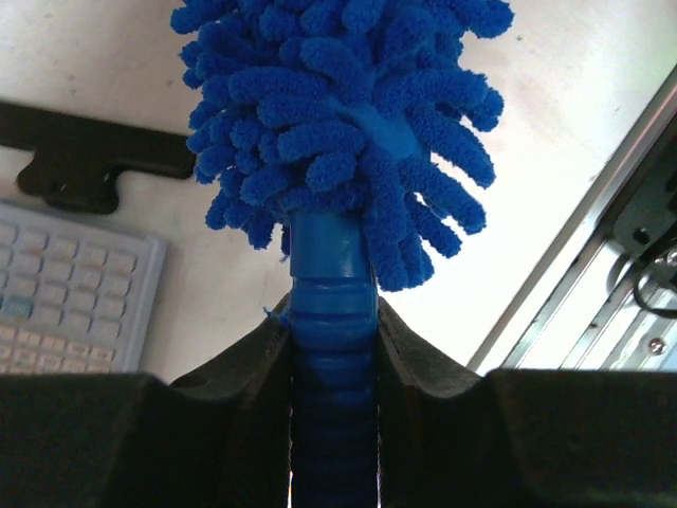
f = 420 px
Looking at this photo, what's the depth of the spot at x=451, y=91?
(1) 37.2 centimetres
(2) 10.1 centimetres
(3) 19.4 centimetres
2
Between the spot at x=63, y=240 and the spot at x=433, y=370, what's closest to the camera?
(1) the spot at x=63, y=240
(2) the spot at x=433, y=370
2
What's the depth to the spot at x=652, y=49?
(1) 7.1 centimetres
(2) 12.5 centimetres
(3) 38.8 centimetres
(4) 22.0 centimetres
4
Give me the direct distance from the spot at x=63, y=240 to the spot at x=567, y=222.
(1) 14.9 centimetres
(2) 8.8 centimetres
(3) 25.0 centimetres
3
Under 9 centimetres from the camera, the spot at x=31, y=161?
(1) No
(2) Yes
1
